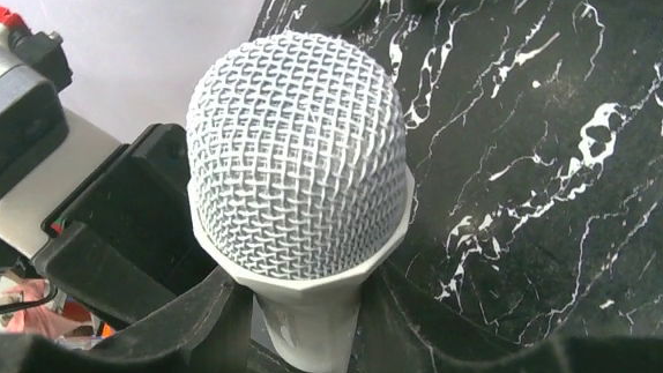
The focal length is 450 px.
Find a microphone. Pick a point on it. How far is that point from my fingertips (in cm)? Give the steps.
Where the fingertips would meet: at (309, 256), depth ≈ 14.9 cm
Microphone: at (302, 185), depth ≈ 7.7 cm
Ahead = object depth − fingertip depth = 7.7 − 14.9 = -7.2 cm
Right of the fingertips ≈ 0.0 cm
Down from the fingertips ≈ -2.2 cm
Straight-line distance = √(ahead² + right² + down²) = √((-7.2)² + 0.0² + (-2.2)²) = 7.5 cm
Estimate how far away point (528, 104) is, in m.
0.34
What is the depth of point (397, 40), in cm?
45.9
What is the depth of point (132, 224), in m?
0.19
